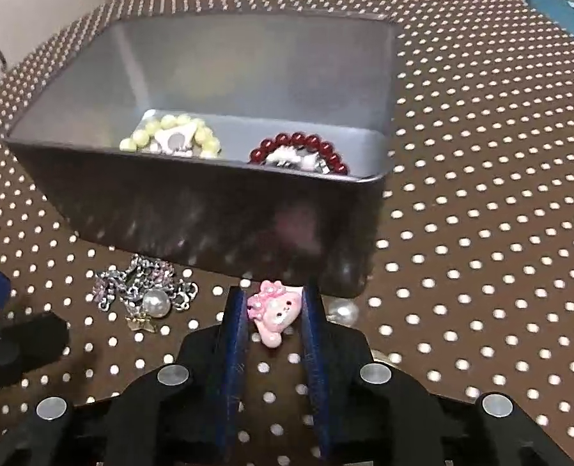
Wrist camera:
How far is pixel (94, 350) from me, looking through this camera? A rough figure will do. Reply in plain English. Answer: The camera is separated from pixel (94, 350) by 15 centimetres.
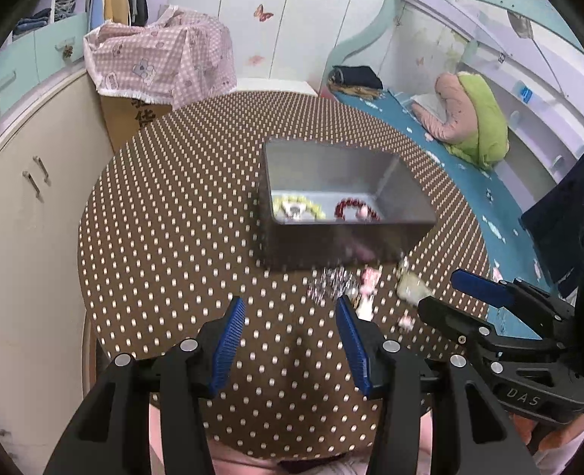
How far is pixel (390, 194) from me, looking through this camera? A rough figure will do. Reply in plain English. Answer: The camera is separated from pixel (390, 194) by 24 centimetres.
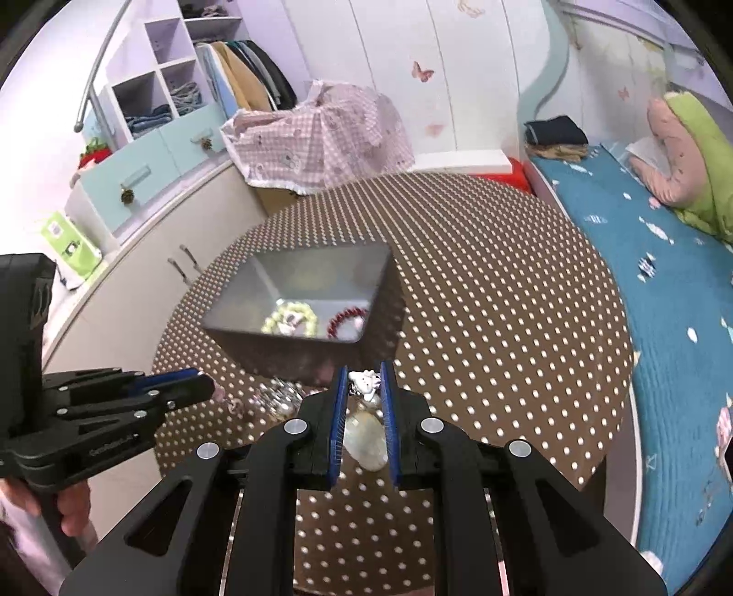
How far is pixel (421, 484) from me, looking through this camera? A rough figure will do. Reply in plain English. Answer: The camera is separated from pixel (421, 484) by 6 centimetres.
